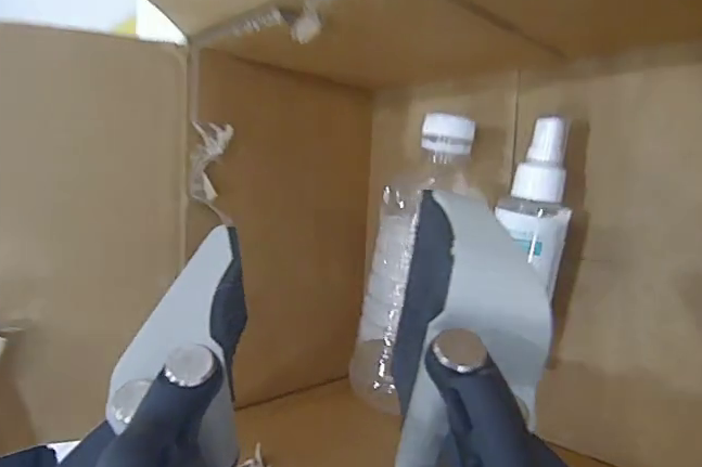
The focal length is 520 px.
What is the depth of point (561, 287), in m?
0.29
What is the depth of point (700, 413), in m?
0.24
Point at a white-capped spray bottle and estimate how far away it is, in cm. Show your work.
Position in the image: (534, 212)
Edges: (508, 195), (570, 209)
Apparent span = sqrt((570 - 508)**2 + (209 - 195)**2) = 64 px
Physical span ~ 3.5 cm
Distance from the camera = focal length * physical span / apparent span = 520 * 3.5 / 64 = 28.4 cm
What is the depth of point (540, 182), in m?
0.27
